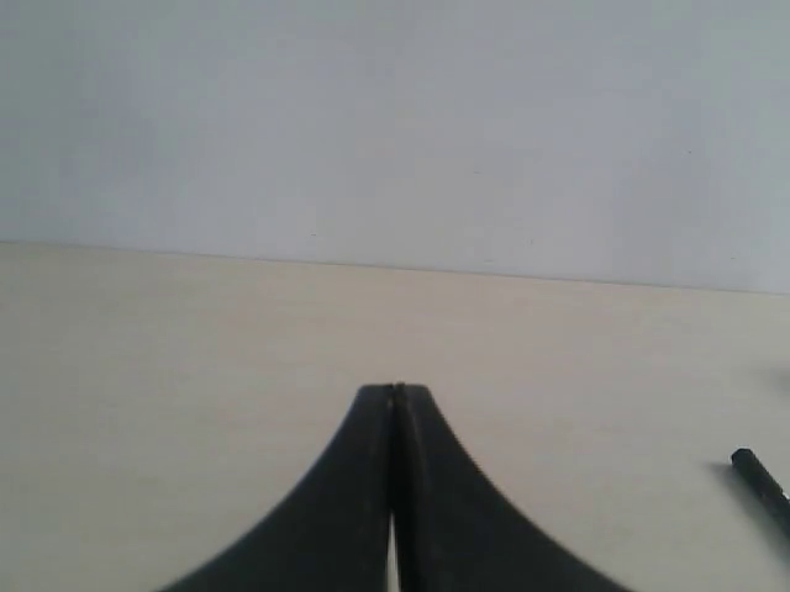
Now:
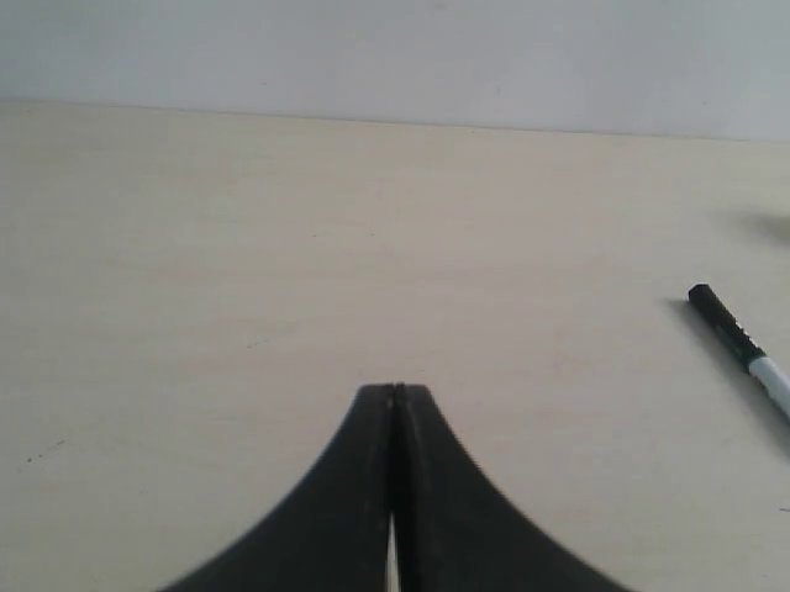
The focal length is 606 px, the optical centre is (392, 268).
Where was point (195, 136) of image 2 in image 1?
[247, 283]
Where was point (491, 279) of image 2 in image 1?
[529, 435]
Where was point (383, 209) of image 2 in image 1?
[421, 357]
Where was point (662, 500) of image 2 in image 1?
out of view
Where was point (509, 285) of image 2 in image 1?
[546, 442]
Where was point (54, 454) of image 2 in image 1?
out of view
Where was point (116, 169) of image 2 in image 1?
[173, 315]
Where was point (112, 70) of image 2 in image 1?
[178, 223]
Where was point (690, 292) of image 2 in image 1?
[733, 456]
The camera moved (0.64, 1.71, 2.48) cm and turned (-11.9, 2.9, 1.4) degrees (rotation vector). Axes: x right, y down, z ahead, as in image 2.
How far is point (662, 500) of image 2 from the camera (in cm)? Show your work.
Same point in image 1: out of view, so can't triangulate
Depth by eye ≈ 31.3 cm
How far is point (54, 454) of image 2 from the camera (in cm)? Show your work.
Same point in image 1: out of view, so can't triangulate
Depth by eye ≈ 30.0 cm
